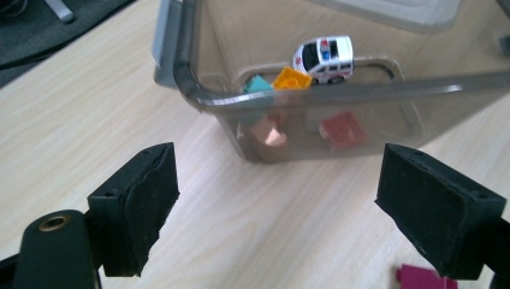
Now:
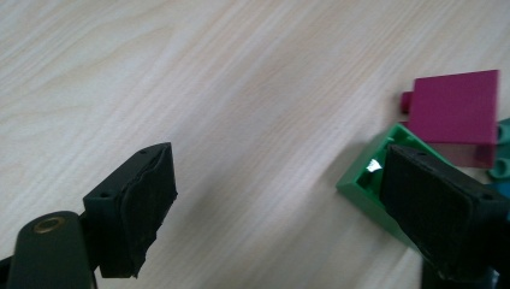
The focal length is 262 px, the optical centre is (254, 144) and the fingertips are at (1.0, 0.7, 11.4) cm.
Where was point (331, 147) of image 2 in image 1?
out of view
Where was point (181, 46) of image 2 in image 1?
[261, 236]
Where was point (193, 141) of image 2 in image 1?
out of view
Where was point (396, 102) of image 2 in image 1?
[394, 275]
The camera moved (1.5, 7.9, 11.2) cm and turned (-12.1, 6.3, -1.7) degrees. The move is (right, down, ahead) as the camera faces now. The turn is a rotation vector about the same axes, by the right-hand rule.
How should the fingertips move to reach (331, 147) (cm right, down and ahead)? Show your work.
In image 1: out of view, so can't triangulate
Estimated depth ~ 12.5 cm
Right of the camera = (x - centre x) * depth / focal length = (331 - 254) * 12.5 / 262 = 3.7 cm
Down from the camera = (y - centre y) * depth / focal length = (147 - 144) * 12.5 / 262 = 0.1 cm
Offset = (right, down, depth) - fingertips = (3.7, 0.1, 12.5) - (1.0, 0.7, 11.4) = (2.7, -0.6, 1.1) cm
Would the fingertips close on that exact spot? maybe
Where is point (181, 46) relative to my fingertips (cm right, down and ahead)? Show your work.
In image 1: (261, 236)
Lens distortion: small
Corrected for the turn = (261, 236) rotated by (12.1, -6.3, 1.7) degrees = (231, 177)
Shift in y = 177 - 46 = 131 px
Pixels from centre = 177 - 144 = 33 px
Depth = (focal length * move down - pixels from centre * move ahead) / shift = (262 * 7.9 - 33 * 11.2) / 131 = (2069.8 - 369.6) / 131 = 1700.2 / 131 = 13.0 cm
Right of the camera = (x - centre x) * depth / focal length = (181 - 254) * 13.0 / 262 = -3.6 cm
Down from the camera = (y - centre y) * depth / focal length = (46 - 144) * 13.0 / 262 = -4.9 cm
Offset = (right, down, depth) - fingertips = (-3.6, -4.9, 13.0) - (1.0, 0.7, 11.4) = (-4.6, -5.6, 1.6) cm
Would the fingertips close on that exact spot? no
